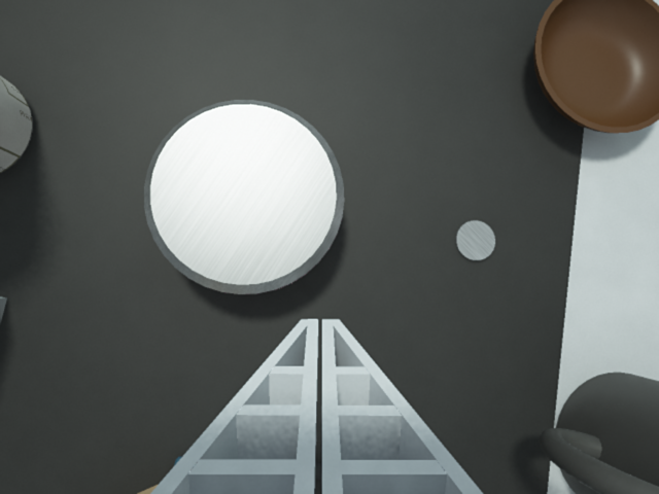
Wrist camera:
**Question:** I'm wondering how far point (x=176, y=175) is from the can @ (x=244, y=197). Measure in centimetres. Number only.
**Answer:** 2.9

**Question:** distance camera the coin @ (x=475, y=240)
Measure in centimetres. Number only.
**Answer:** 21.9

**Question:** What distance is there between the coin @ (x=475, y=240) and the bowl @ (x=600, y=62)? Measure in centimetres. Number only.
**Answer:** 12.4

